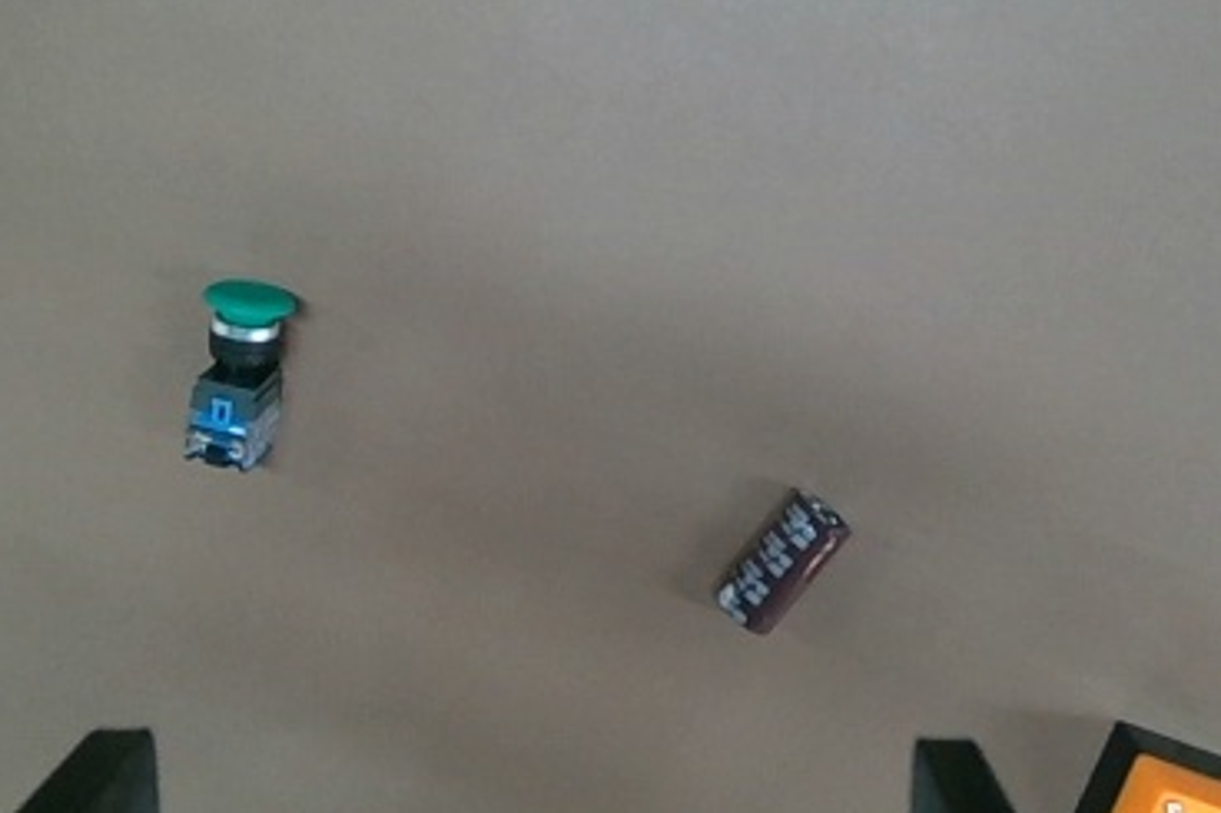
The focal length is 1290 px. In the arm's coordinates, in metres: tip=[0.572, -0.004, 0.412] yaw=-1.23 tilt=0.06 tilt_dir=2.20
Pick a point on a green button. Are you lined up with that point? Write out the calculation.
Green button: at (243, 300)
Going straight down, the gripper lands at: (654, 313)
Gap right in the image ≈ -0.177 m
Gap up in the image ≈ 0.010 m
Image right, in the arm's axes = (cos(yaw), sin(yaw)) = (cos(-1.23), sin(-1.23)) = (0.334, -0.942)
Image up, in the arm's axes = (-sin(yaw), cos(yaw)) = (0.942, 0.334)
Move = gap right × image right + gap up × image up = -0.177 × (0.334, -0.942) + 0.010 × (0.942, 0.334) = (-0.050, 0.170) m
Goal = tip + move = (0.572, -0.004) + (-0.050, 0.170) = (0.522, 0.166) m
Length of the move = √((-0.050)² + 0.170²) = 0.177 m
Lined up (within 0.02 m)? 0.177 ≥ 0.02, so no
